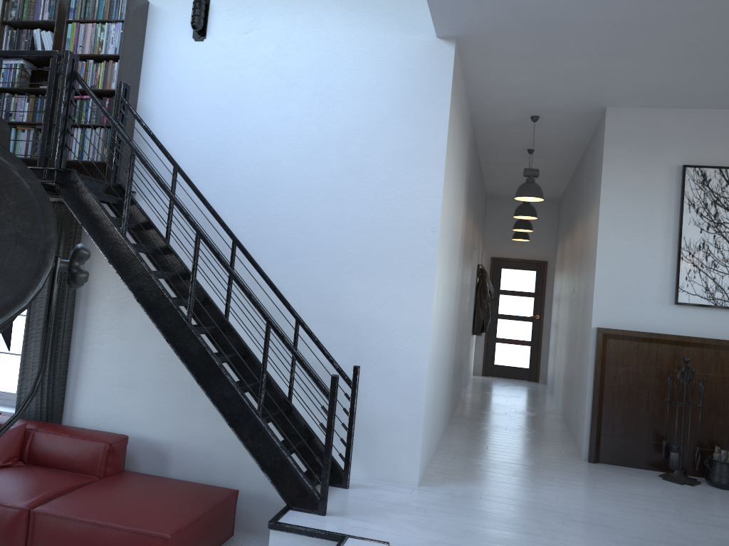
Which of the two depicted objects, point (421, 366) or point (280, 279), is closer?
point (421, 366)

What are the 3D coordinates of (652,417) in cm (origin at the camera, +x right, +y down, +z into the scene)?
(258, 152, 564)

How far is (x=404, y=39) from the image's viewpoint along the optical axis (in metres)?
4.81

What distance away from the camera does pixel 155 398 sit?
5.01 m

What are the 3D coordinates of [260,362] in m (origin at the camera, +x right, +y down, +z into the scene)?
(-0.80, 0.88, 4.84)

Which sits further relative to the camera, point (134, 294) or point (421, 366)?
point (421, 366)

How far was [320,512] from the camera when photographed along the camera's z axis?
377cm

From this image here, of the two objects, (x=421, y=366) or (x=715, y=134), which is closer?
(x=421, y=366)

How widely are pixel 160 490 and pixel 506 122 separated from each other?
16.1ft

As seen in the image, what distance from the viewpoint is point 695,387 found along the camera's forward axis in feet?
18.3

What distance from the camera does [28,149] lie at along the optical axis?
17.1 ft

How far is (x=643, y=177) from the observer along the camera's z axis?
231 inches

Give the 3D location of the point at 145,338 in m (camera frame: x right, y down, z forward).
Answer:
(-1.76, 0.73, 5.08)

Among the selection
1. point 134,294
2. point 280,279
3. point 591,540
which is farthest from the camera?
point 280,279

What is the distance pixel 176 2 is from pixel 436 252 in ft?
9.96

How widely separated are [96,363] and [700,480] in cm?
520

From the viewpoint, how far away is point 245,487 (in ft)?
15.7

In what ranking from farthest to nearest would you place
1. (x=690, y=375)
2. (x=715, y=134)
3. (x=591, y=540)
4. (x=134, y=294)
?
1. (x=715, y=134)
2. (x=690, y=375)
3. (x=134, y=294)
4. (x=591, y=540)

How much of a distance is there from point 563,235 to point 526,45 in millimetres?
5698

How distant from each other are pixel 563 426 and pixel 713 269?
8.75 ft

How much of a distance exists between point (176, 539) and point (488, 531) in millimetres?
1867

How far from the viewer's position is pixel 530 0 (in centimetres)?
404

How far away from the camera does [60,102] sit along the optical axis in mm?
4350
